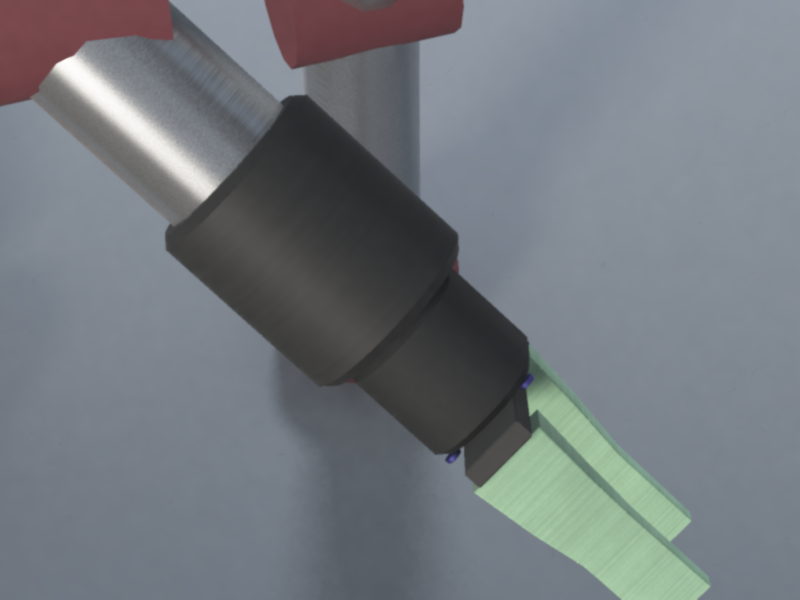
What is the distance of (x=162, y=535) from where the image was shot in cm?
107.6

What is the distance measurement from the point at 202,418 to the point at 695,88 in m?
0.284

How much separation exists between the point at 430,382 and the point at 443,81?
0.529 m

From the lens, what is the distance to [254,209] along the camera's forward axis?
0.709m

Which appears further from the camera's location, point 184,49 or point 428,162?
point 428,162

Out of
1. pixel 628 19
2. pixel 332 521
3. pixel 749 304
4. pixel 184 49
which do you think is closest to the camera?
pixel 184 49

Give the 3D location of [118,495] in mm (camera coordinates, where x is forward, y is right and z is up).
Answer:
(1089, -112, -78)

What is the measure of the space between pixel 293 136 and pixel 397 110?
0.316 meters

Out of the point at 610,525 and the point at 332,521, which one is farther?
the point at 332,521

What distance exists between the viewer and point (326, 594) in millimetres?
1057

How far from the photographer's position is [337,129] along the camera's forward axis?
2.389 ft

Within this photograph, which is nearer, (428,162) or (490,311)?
(490,311)

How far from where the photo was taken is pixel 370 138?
1.033 metres

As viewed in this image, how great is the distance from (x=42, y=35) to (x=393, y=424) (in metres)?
0.436

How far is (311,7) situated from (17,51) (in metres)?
0.278

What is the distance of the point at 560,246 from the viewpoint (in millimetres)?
1172

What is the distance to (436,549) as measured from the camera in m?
1.070

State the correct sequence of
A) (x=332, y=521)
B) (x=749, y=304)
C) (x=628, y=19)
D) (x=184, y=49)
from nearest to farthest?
(x=184, y=49), (x=332, y=521), (x=749, y=304), (x=628, y=19)

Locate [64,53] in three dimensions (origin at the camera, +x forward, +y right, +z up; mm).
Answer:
(705, -86, 63)

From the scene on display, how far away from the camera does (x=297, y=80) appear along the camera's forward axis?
1.239 m

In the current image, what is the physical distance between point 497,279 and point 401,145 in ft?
0.439

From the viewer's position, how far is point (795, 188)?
1.193 metres

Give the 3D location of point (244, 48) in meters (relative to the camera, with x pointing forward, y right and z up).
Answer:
(1.253, -0.071, 0.115)
